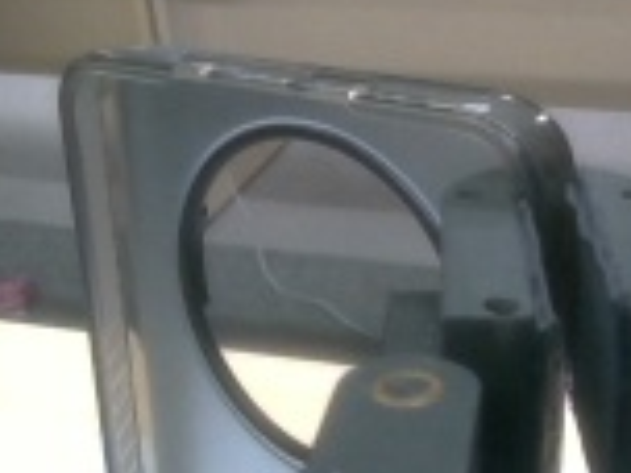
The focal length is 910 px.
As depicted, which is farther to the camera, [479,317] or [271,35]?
[271,35]

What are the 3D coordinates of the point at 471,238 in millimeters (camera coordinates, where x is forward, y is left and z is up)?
(92, -16, 0)

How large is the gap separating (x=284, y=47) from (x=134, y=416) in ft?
5.21

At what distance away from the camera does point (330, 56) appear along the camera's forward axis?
67.44 inches

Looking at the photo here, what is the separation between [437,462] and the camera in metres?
0.06

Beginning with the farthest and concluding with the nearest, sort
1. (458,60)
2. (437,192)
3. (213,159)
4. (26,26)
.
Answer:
(26,26), (458,60), (213,159), (437,192)

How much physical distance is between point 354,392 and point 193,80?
100 mm

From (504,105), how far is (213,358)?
8.8 cm

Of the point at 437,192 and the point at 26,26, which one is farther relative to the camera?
the point at 26,26

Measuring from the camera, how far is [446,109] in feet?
0.41

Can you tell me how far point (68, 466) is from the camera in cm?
44.8

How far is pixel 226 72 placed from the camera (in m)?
0.16

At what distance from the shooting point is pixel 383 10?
1.63 meters

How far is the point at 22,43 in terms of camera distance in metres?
1.92

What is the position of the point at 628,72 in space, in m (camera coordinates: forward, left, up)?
(1.553, -0.566, 0.296)

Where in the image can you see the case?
[296, 284]

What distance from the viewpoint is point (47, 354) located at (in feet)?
1.85
